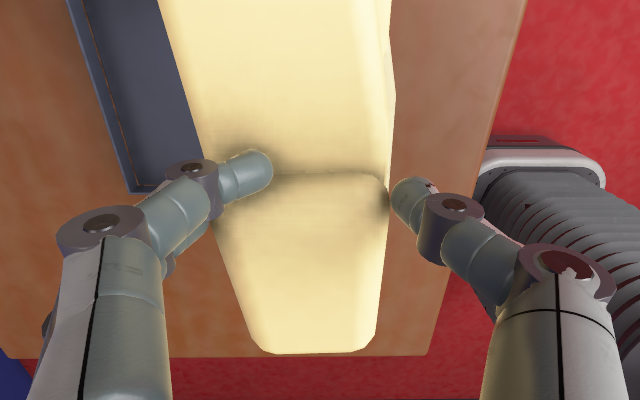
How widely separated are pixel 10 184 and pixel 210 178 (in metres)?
0.42

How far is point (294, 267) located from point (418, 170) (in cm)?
26.4

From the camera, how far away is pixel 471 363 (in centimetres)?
187.3

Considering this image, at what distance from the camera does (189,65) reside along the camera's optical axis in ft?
0.35

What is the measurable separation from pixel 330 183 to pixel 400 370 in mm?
2098

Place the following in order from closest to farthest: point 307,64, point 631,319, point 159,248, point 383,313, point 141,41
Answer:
point 159,248 → point 307,64 → point 141,41 → point 383,313 → point 631,319

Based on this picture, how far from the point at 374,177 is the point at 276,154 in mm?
42

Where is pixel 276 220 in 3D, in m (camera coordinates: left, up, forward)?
(0.017, -0.008, 0.125)

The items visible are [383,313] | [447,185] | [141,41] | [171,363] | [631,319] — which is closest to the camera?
[141,41]

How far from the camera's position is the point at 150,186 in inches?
13.98

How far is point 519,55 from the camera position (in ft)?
3.43

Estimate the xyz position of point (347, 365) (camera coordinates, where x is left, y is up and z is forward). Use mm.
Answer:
(-161, -969, 1864)

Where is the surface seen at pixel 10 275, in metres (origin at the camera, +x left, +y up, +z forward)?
(0.421, -0.103, 0.433)

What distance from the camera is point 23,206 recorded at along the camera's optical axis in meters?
0.38

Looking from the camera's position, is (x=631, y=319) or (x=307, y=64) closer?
(x=307, y=64)

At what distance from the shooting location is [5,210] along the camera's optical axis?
0.38 metres

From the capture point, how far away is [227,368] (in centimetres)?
185.9

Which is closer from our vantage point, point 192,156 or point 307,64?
point 307,64

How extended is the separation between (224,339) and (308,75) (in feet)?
1.64

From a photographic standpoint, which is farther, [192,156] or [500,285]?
[192,156]

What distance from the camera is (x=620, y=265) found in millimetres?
610

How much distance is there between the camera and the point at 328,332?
17.5cm

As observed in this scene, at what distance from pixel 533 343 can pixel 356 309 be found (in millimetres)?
109
